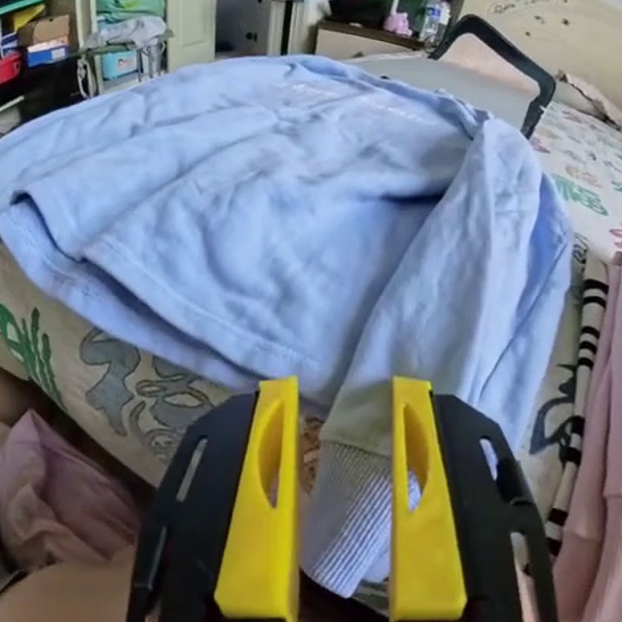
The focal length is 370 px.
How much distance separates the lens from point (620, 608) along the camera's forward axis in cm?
11.2

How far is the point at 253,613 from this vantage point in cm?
5.0

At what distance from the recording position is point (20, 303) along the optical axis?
1.019 ft

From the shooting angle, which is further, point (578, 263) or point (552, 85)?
point (552, 85)

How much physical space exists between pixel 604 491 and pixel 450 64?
69.50 inches

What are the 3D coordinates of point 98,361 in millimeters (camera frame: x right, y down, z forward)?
(-173, 34, 277)

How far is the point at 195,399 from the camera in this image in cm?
24.3

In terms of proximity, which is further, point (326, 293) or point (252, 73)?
point (252, 73)

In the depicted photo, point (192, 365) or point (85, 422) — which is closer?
point (192, 365)

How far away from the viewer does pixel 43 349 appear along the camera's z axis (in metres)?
0.310

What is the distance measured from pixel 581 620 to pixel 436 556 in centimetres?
19.3

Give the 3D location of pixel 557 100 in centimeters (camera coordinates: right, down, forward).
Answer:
(112.0, -107.2, 142.0)

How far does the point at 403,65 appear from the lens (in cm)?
108.4

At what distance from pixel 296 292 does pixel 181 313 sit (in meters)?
0.071

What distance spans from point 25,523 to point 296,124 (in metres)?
0.626

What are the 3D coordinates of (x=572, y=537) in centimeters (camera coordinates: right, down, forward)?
(14.8, 12.2, 15.0)

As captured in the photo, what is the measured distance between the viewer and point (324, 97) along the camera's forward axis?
56.7 cm

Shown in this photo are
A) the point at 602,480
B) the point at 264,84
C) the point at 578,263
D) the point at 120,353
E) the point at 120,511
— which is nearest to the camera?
the point at 602,480

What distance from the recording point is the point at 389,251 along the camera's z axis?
268 millimetres

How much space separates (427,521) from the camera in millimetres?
63

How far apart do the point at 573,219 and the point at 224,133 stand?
448 millimetres

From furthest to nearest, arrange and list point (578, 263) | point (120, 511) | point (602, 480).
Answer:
point (120, 511) → point (578, 263) → point (602, 480)

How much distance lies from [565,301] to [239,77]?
0.631 m
